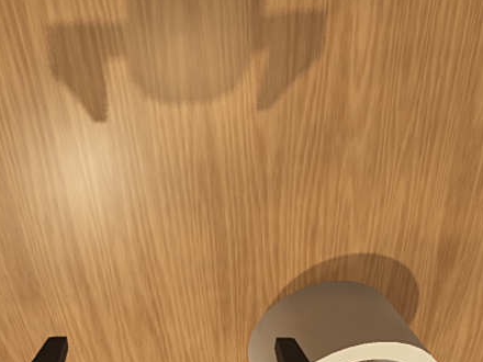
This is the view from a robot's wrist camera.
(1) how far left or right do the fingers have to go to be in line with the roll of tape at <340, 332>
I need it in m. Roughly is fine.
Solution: 0.09 metres right
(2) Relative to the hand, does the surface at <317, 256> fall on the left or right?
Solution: right
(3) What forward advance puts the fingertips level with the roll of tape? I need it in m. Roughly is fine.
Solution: 0.07 metres
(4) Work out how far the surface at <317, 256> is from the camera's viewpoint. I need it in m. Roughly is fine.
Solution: 0.25 metres
